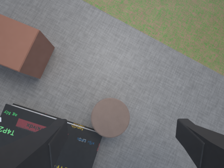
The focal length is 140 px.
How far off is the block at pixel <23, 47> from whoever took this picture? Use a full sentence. The z-distance from the camera to the block at pixel <23, 47> is 15cm.
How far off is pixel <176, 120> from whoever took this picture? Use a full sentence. The z-distance from the camera to pixel <176, 120> is 22cm.
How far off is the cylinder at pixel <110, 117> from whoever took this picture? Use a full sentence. The z-distance from the camera to the cylinder at pixel <110, 117> is 17cm.
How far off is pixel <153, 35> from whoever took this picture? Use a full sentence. The z-distance from the camera to pixel <153, 35> is 100cm.
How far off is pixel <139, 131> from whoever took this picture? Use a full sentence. The z-distance from the camera to pixel <139, 131> is 21cm.
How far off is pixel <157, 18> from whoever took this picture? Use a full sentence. The z-distance from the camera to pixel <157, 18> is 102cm.
